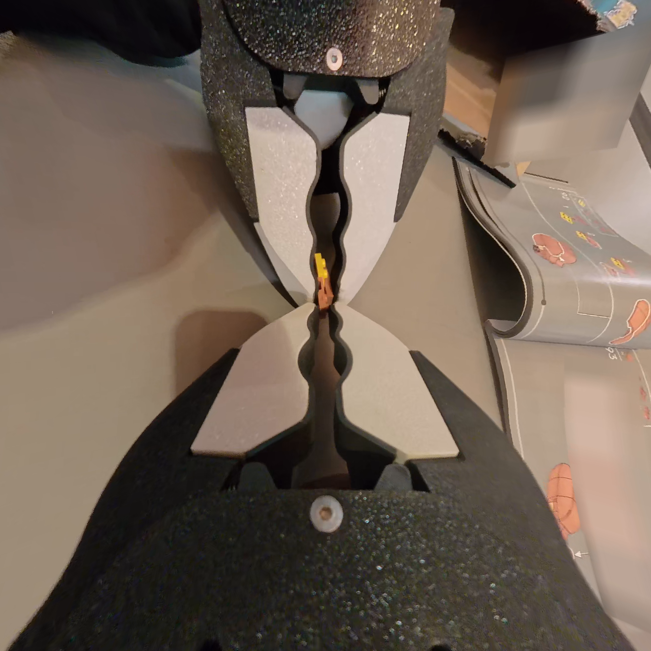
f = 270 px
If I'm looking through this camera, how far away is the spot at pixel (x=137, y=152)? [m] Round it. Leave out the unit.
0.17
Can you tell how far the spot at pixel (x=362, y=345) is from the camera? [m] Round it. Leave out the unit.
0.10
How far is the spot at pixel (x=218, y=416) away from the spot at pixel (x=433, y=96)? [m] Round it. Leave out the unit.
0.14
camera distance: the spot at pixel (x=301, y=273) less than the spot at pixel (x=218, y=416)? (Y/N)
N
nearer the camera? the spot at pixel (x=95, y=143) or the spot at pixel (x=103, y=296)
spot at pixel (x=103, y=296)
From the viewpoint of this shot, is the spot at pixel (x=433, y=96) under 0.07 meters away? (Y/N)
N
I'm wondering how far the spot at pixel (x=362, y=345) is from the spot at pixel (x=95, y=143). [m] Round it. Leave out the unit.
0.20
